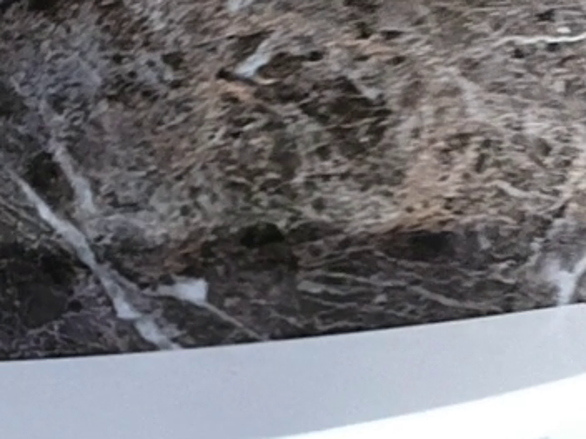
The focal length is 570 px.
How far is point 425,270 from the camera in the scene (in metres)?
0.153

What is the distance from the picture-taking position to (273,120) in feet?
0.413

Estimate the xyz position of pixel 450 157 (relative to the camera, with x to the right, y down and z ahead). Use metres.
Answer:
(0.040, -0.016, 0.143)

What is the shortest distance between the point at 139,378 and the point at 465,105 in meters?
0.103

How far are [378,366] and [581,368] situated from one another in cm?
5.9

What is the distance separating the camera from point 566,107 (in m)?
0.150

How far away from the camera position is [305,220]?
0.448ft

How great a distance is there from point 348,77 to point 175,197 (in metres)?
0.048

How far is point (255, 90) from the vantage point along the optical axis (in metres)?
0.122

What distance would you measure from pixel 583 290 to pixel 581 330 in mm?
21

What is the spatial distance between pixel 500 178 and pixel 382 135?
0.040 m

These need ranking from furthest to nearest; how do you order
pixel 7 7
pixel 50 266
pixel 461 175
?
pixel 461 175, pixel 50 266, pixel 7 7

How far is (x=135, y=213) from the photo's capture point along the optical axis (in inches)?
4.85

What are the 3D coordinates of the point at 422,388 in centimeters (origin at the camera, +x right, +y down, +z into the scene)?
(3.1, 3.9, 12.8)

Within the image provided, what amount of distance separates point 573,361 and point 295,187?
9.1 cm

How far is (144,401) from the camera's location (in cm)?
11.4

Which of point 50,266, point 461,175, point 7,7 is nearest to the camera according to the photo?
point 7,7

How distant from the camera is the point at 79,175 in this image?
0.382 ft

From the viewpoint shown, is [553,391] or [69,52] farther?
[553,391]

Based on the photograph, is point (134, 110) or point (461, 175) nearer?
point (134, 110)

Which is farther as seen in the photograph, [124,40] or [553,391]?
[553,391]

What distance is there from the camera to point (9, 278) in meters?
0.118

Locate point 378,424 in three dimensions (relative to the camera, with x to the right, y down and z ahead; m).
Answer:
(0.019, 0.044, 0.116)
